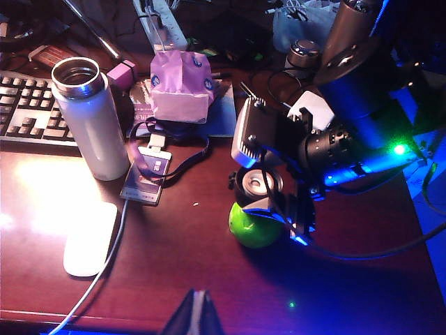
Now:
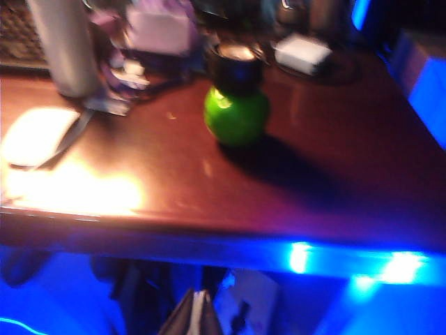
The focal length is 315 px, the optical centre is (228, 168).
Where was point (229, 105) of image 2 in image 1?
[251, 225]
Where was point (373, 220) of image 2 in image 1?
[359, 322]
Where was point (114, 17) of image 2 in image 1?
[130, 67]
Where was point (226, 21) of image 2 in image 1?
[237, 58]
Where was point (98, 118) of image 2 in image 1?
[133, 210]
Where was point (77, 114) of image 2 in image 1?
[115, 209]
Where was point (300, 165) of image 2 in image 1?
[305, 262]
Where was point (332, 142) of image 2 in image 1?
[332, 231]
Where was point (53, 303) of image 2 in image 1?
hidden
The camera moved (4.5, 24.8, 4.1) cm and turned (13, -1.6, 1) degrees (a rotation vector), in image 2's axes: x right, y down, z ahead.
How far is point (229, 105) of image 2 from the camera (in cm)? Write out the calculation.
Same point in image 1: (251, 225)
Lens distortion: small
Without the rotation = (251, 225) rotated by (-13, 1.6, -1) degrees = (264, 303)
Parallax in y = 303 - 105 = 198 px
Pixels from centre = 303 - 168 = 135 px
Depth = (focal length × move down - pixels from centre × move ahead) / parallax = (315 × 24.8 - 135 × 4.1) / 198 = (7812 - 553.5) / 198 = 7258.5 / 198 = 36.7 cm
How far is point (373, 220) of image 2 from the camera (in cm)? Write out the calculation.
Same point in image 1: (359, 322)
Lens distortion: small
Without the rotation = (359, 322) rotated by (-13, 1.6, -1) degrees = (395, 424)
Parallax in y = 424 - 220 = 204 px
Pixels from centre = 424 - 168 = 256 px
Depth = (focal length × move down - pixels from centre × move ahead) / parallax = (315 × 24.8 - 256 × 4.1) / 204 = (7812 - 1049.6) / 204 = 6762.4 / 204 = 33.1 cm
